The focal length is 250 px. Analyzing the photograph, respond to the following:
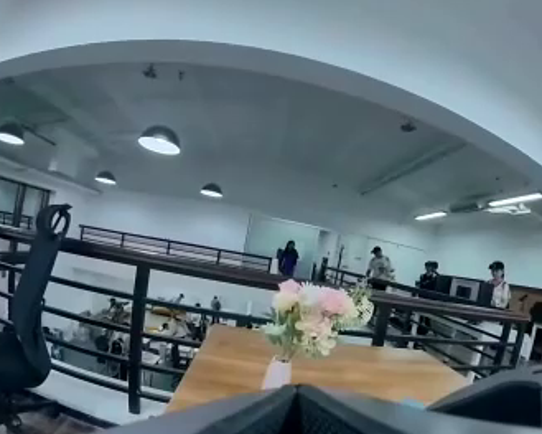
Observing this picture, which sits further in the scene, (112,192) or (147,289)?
(112,192)

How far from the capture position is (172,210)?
5.917m

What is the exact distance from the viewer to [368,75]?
1.237 metres

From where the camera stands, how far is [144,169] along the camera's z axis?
5714 mm

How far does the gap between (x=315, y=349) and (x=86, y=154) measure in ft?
20.903

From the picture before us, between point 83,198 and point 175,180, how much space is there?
2574 millimetres

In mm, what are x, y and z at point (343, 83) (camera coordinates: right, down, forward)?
(396, -772, 1334)

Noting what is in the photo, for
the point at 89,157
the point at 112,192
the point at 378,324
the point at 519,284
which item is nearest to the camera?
the point at 378,324

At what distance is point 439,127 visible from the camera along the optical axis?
142.0cm

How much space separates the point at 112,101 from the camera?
3.806m

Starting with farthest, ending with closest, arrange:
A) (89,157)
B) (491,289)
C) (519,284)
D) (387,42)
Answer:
(89,157) > (519,284) > (491,289) > (387,42)

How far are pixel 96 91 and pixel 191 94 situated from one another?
5.395ft

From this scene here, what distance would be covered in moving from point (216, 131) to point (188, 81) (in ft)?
4.135

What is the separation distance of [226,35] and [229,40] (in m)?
0.044

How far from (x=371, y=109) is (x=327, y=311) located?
11.804 ft

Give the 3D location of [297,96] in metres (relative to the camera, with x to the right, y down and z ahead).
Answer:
(0.348, -1.701, 3.402)

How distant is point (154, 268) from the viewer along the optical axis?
44.46 inches

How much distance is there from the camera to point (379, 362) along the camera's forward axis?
0.757 m

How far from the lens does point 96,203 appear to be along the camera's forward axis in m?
5.833

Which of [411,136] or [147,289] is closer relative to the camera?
[147,289]

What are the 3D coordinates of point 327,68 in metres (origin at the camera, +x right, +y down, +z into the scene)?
(0.285, -0.809, 1.258)

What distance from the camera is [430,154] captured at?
12.353 feet

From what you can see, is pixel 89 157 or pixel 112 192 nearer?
pixel 89 157
